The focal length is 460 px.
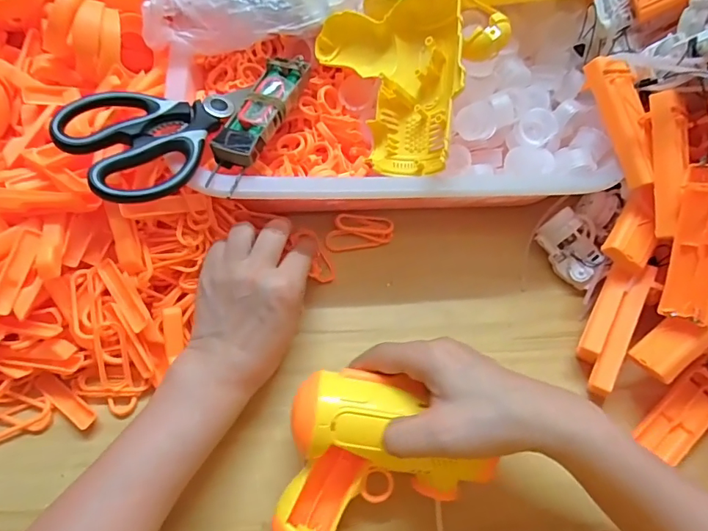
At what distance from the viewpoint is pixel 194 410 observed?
0.976 ft

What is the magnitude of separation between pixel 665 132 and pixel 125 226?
0.410m

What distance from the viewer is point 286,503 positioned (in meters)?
0.301

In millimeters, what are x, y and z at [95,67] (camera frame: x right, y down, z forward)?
(-198, -152, 351)

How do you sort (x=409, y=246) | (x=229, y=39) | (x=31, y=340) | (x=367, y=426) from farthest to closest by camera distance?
(x=409, y=246), (x=229, y=39), (x=31, y=340), (x=367, y=426)

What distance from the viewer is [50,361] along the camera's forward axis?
1.094ft

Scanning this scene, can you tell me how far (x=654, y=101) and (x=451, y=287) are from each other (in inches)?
8.27

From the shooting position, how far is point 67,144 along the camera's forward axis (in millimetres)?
293

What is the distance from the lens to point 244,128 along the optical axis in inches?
13.19

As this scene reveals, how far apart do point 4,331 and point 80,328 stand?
0.050m

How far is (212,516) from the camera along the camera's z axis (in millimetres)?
319

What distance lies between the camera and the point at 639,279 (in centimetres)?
36.3

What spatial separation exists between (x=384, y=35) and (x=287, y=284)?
210 millimetres

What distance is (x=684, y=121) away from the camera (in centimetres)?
34.2

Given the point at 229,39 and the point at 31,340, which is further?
the point at 229,39

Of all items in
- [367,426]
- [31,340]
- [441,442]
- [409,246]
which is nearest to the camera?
[441,442]

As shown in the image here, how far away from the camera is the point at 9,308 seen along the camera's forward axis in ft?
1.051

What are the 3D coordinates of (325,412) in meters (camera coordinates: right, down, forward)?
(-0.018, 0.093, 0.290)

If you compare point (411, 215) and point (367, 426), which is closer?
point (367, 426)

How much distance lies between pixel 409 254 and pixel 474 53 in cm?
17.0

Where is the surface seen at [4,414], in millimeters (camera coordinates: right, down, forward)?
(-261, 111, 342)

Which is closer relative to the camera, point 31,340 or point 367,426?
point 367,426

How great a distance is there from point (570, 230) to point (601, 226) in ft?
0.129
